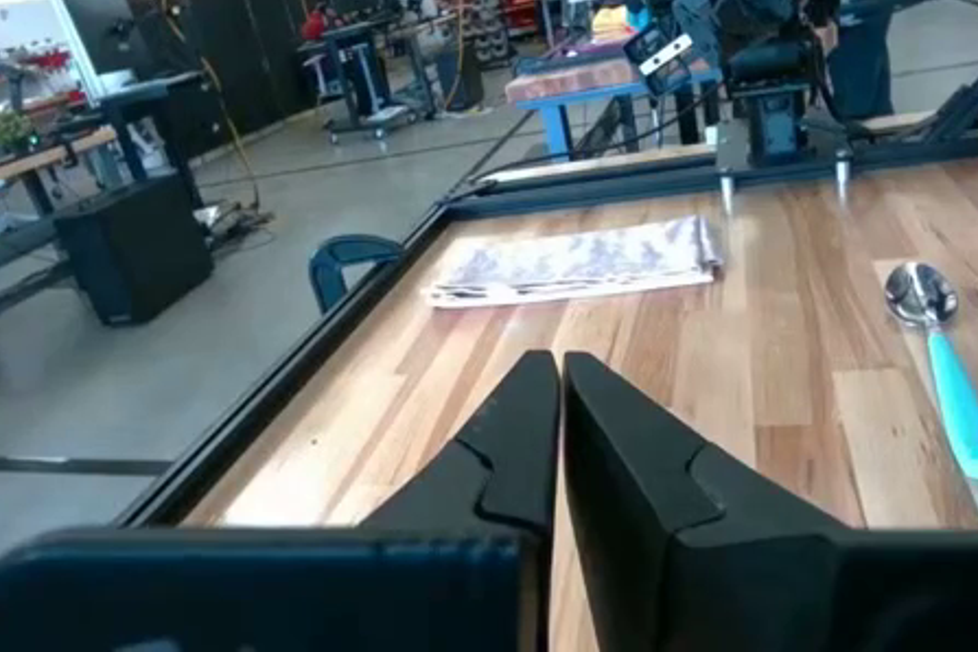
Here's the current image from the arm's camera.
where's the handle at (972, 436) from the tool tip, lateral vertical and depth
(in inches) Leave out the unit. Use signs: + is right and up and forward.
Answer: +7.8, -4.9, +6.8
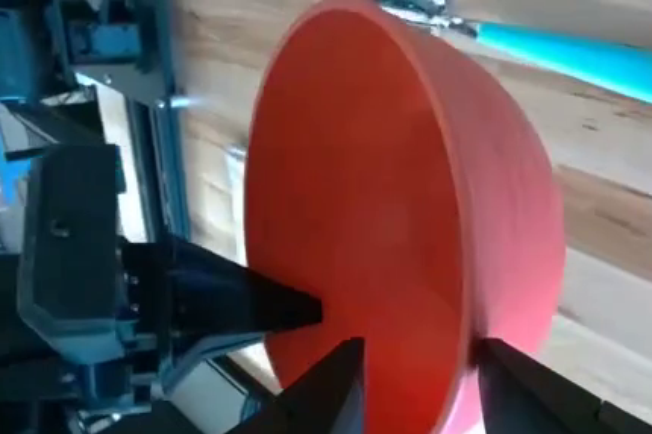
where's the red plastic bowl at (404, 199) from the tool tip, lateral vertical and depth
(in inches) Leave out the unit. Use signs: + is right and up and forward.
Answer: -0.1, +0.6, +4.3
